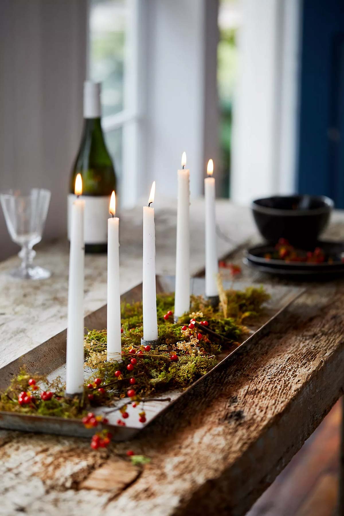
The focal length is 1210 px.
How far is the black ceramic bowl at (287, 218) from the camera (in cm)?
243.8
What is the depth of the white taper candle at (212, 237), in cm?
193.5
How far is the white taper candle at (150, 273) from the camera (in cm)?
171.0
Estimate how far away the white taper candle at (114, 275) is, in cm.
165.3
